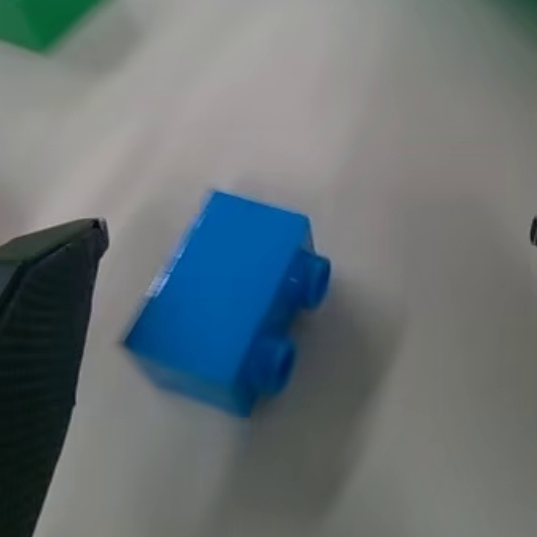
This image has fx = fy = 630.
Prompt: Edge to edge, how wide is the block seen at <225, 301>? Use centimeters.
Response: 2.5cm

